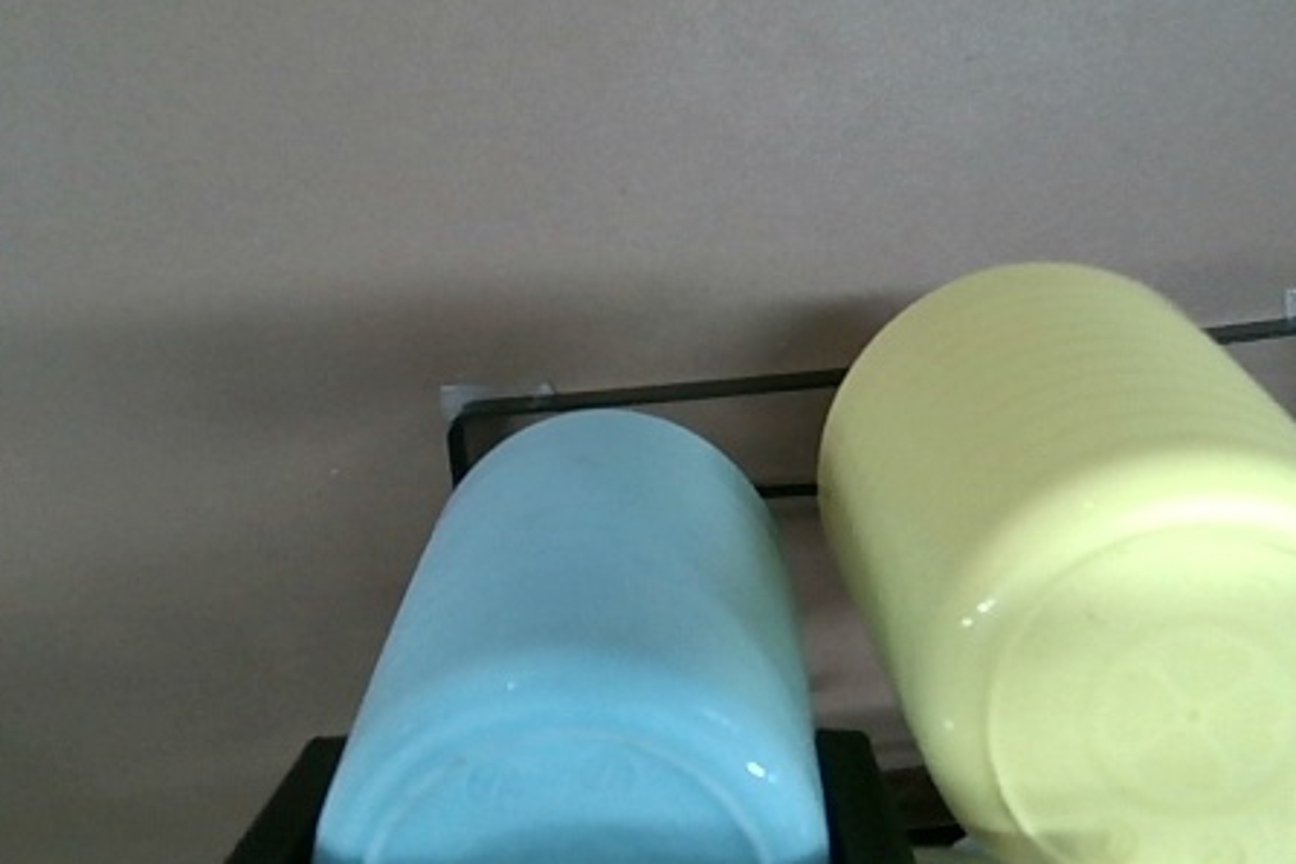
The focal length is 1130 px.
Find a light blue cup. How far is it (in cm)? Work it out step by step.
Pixel: (572, 752)
Endpoints: (355, 724), (810, 724)
Size in the image = 810 - 355 = 455 px
True size: about 5.5 cm
Distance from the camera = focal length * true size / size in the image = 1130 * 5.5 / 455 = 13.7 cm
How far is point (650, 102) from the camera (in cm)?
26.5
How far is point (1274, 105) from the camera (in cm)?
26.9
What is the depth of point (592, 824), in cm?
12.5
